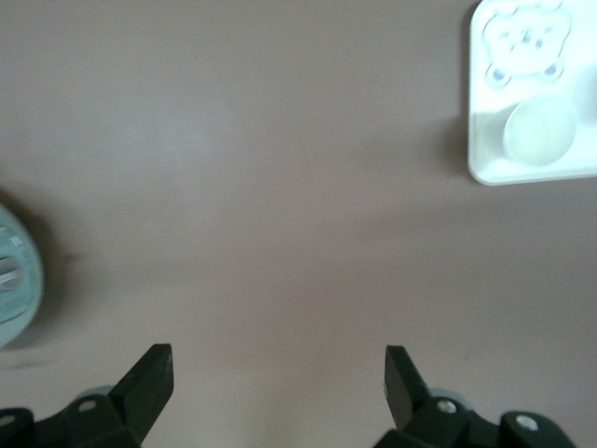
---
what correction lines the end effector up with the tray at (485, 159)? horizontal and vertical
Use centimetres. 24.5 cm right, 12.4 cm up
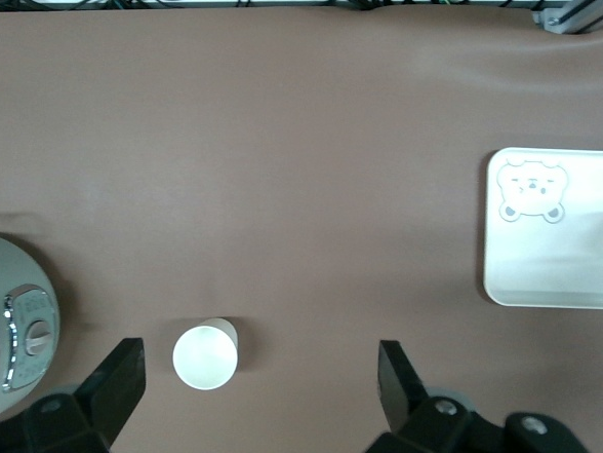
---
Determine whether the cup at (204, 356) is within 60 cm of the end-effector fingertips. yes
